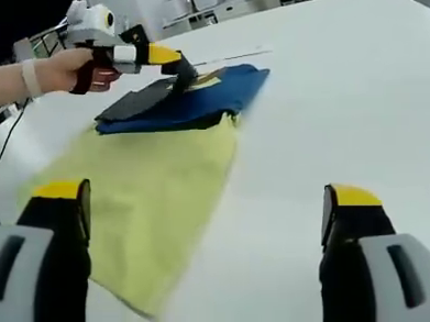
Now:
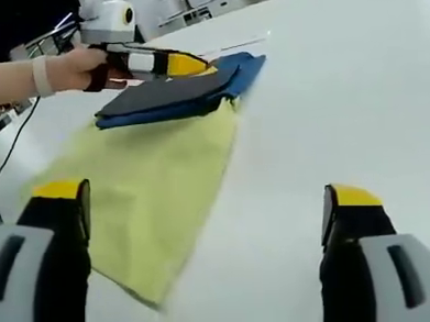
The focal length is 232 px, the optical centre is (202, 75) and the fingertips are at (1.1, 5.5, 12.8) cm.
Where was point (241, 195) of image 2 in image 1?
[240, 208]
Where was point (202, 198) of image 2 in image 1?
[200, 213]
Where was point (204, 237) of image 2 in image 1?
[200, 252]
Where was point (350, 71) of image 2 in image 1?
[353, 91]
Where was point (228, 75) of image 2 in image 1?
[230, 88]
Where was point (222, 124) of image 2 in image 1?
[223, 140]
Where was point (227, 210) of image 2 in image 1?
[224, 226]
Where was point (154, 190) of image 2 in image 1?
[152, 201]
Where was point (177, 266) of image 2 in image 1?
[173, 279]
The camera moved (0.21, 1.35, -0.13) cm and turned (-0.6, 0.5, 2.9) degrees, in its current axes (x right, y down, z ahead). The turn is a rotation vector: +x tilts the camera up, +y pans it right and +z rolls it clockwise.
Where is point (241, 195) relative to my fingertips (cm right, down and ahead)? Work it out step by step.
Match in image 1: (240, 208)
Lens distortion: too large to triangulate
Estimated depth ≈ 16.4 cm
Right of the camera ≈ 3.0 cm
Down from the camera ≈ 9.5 cm
Offset = (right, down, depth) - fingertips = (3.0, 9.5, 16.4) - (1.1, 5.5, 12.8) = (1.9, 4.0, 3.6) cm
Would closing now pinch that exact spot? no
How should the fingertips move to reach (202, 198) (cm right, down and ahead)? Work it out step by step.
Match in image 1: (200, 213)
Lens distortion: too large to triangulate
Estimated depth ≈ 17.5 cm
Right of the camera ≈ 0.0 cm
Down from the camera ≈ 10.3 cm
Offset = (right, down, depth) - fingertips = (0.0, 10.3, 17.5) - (1.1, 5.5, 12.8) = (-1.1, 4.8, 4.7) cm
Would closing now pinch that exact spot? no
